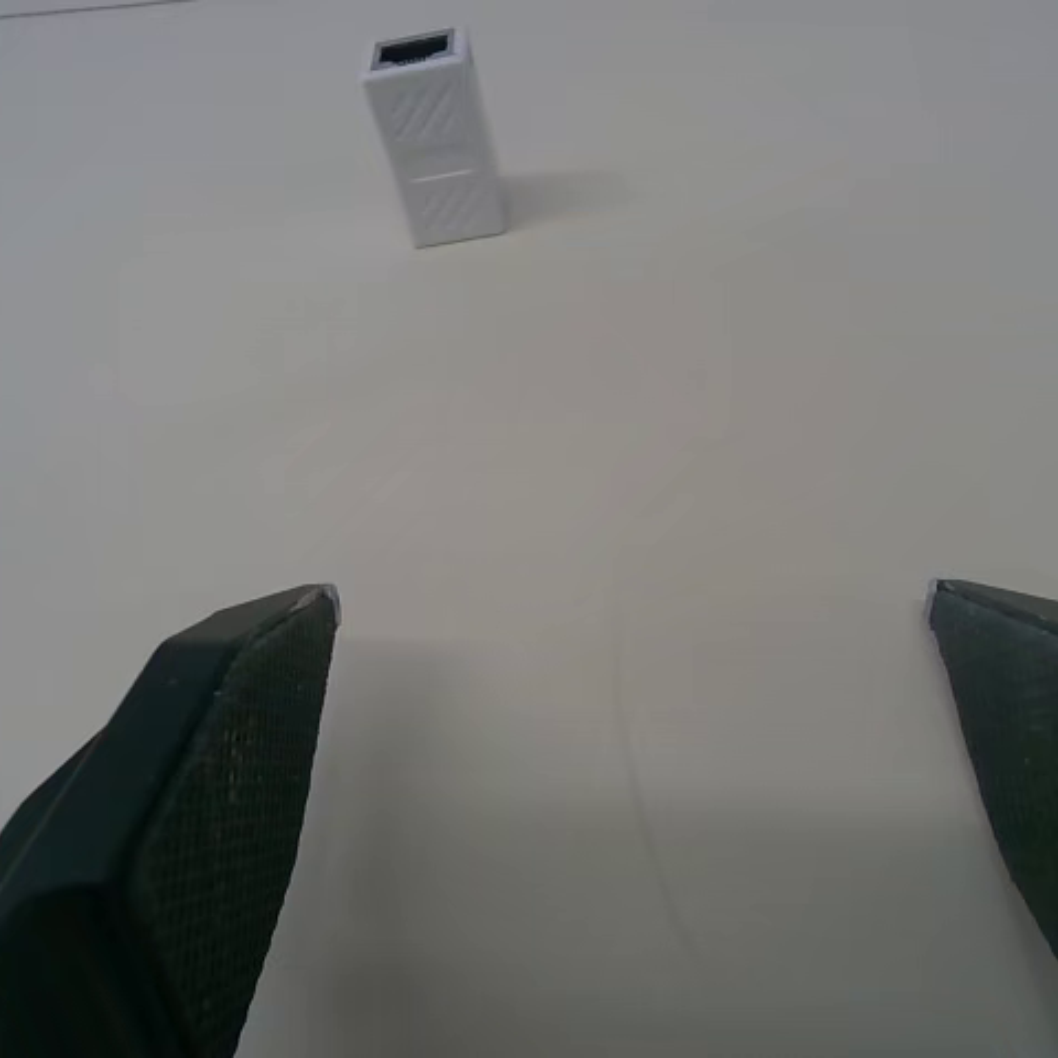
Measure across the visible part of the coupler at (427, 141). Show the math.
True size ≈ 1.9 cm
Endpoints: (386, 151), (487, 127)
Size in pixels = sqrt((487 - 386)^2 + (151 - 127)^2) = 104 px
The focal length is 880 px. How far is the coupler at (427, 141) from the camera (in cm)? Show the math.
Depth = focal length * true size / size in pixels = 880 * 1.9 / 104 = 16.1 cm
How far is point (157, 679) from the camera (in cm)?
7.0
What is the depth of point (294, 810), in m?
0.084
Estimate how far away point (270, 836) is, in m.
0.078
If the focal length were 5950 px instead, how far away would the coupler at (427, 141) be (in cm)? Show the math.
Depth = focal length * true size / size in pixels = 5950 * 1.9 / 104 = 108.7 cm
